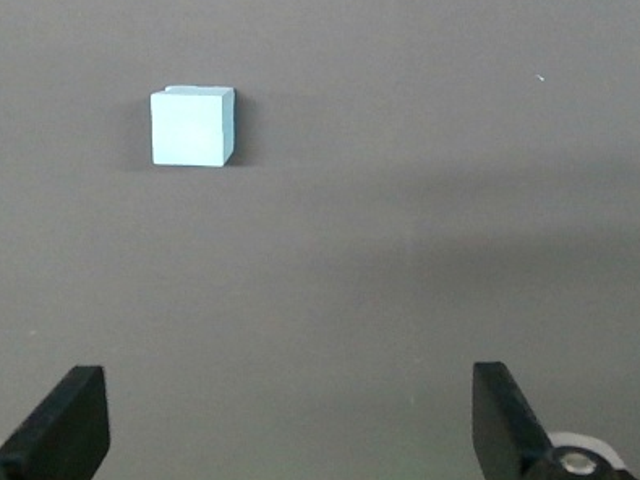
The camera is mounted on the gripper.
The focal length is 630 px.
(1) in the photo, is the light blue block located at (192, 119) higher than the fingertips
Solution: yes
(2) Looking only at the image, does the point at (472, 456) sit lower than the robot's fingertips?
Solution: yes
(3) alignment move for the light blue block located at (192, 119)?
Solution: left 106 millimetres / up 71 millimetres
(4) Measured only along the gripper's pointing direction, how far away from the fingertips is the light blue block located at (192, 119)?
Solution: about 359 millimetres
